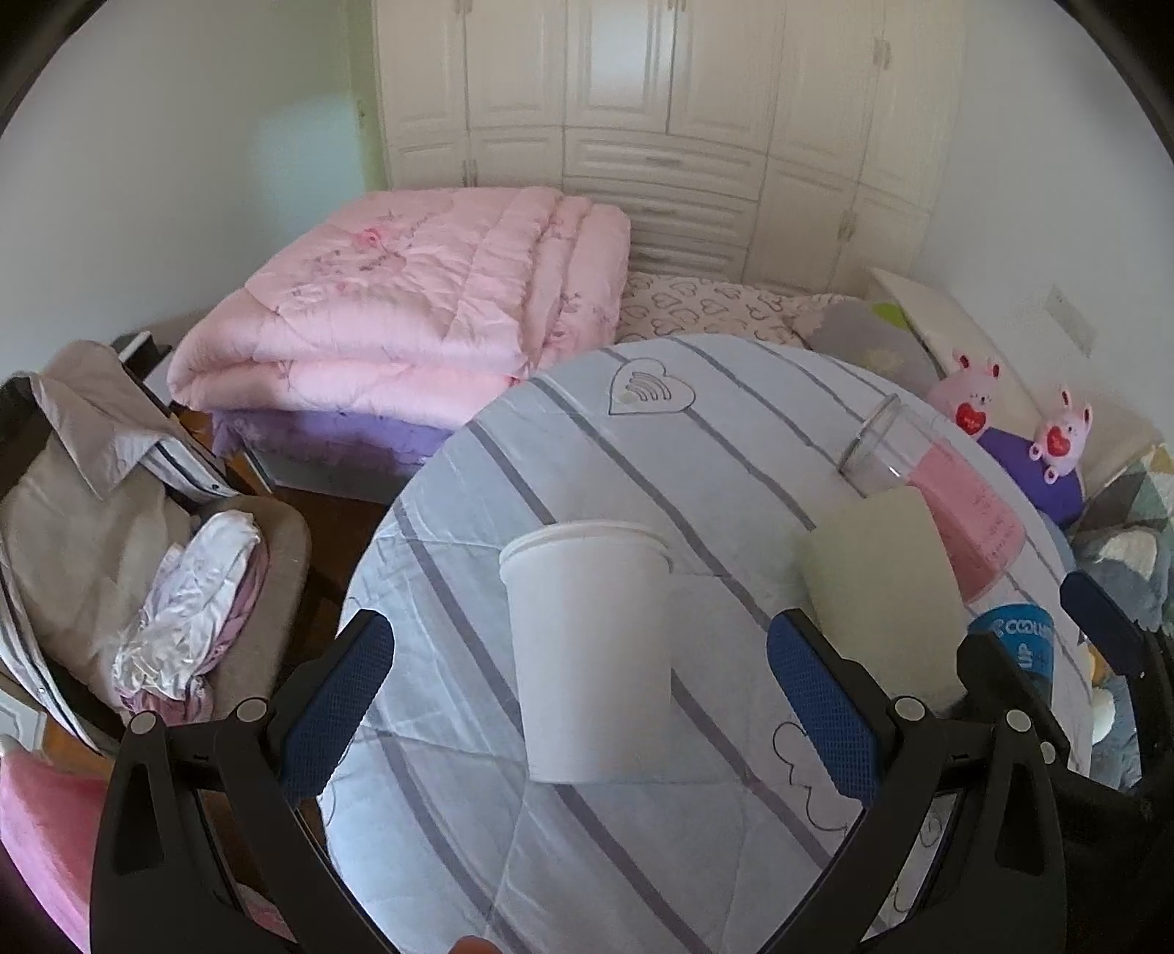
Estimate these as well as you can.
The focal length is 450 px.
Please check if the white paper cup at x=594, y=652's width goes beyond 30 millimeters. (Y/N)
Y.
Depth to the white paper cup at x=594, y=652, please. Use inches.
About 5.6 inches from the camera.
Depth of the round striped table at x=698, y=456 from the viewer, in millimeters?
The camera is 274 millimeters from the round striped table at x=698, y=456.
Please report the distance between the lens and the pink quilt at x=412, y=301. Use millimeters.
About 699 millimeters from the camera.
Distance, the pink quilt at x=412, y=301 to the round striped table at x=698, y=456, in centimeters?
Approximately 63.1 centimeters.
